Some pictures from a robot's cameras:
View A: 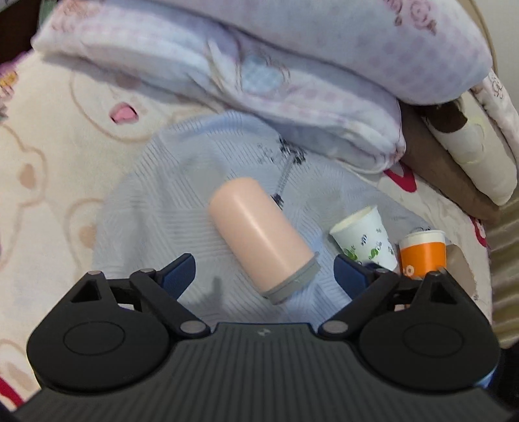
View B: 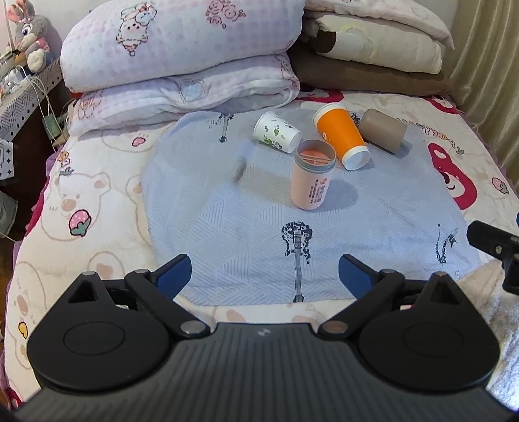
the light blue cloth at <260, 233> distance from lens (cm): 38.9
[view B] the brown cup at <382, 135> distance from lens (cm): 47.7
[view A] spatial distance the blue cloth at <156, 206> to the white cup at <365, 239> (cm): 22.9
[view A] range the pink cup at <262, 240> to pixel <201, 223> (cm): 7.5
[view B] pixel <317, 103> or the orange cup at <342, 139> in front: orange cup at <342, 139>
